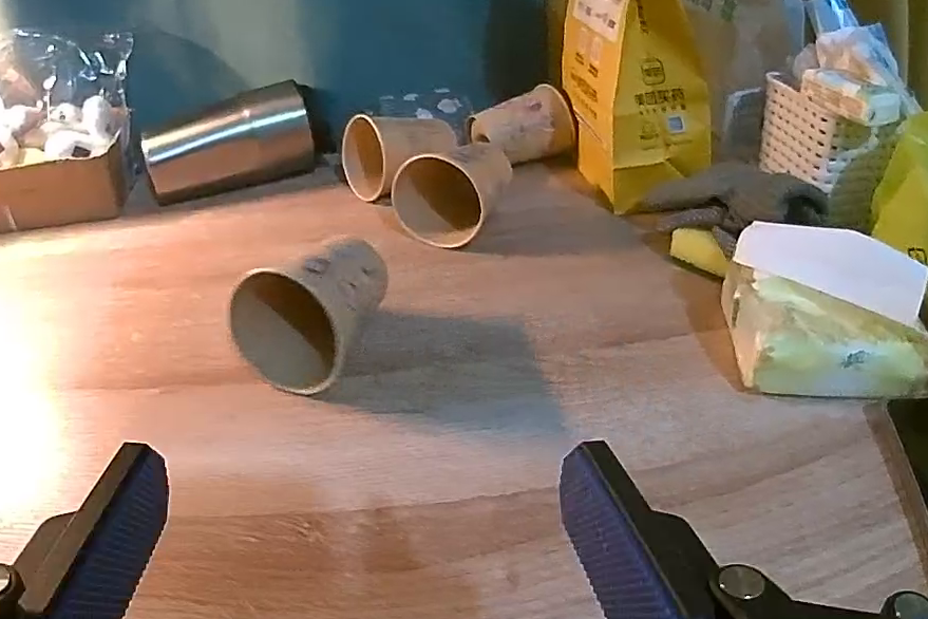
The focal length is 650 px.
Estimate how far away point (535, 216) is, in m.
0.505
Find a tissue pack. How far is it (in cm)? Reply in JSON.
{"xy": [827, 323], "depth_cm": 28.2}
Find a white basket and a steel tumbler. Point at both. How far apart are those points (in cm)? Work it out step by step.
White basket: pixel (821, 143), depth ≈ 37.7 cm
Steel tumbler: pixel (229, 143), depth ≈ 55.9 cm
Difference in the image plane ≈ 44.7 cm
Depth difference = 55.9 − 37.7 = 18.2 cm
Distance = √(difference in the image plane² + depth difference²) = √(44.7² + 18.2²) = 48.3 cm
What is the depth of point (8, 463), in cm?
31.1
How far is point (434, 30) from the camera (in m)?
0.601
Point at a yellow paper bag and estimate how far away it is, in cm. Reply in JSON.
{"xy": [632, 79], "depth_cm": 44.5}
